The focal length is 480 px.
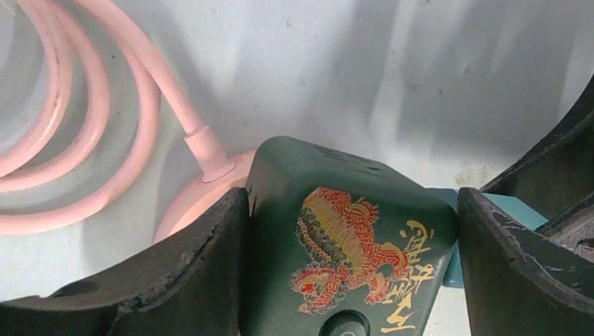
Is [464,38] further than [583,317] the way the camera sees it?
Yes

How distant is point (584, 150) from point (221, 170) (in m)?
0.154

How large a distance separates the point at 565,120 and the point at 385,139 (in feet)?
0.264

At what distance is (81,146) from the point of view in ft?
0.610

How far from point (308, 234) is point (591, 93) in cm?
15.4

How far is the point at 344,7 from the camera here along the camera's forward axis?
7.59 inches

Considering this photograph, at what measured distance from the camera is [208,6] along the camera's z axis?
0.600 ft

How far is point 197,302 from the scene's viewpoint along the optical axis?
0.308 feet

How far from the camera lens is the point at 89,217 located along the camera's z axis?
198mm

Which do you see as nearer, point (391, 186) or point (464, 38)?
point (391, 186)

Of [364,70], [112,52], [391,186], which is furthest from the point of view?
[364,70]

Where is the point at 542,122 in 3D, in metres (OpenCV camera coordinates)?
(0.126, -0.023, 0.229)

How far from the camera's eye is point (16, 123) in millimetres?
182

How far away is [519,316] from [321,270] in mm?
51

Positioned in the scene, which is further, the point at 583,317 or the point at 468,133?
the point at 468,133

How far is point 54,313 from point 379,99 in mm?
172

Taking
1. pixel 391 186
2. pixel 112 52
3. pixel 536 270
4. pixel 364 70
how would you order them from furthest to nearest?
pixel 364 70 > pixel 112 52 > pixel 391 186 > pixel 536 270

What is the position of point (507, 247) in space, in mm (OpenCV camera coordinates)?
(42, 16, 92)

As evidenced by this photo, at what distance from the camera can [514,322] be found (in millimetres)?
88

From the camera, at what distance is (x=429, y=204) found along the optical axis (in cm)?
12.7

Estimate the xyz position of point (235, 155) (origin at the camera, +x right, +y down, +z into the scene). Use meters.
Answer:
(-0.024, -0.005, 0.201)

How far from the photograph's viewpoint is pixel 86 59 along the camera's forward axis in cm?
18.0

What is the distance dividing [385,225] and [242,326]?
1.76 inches
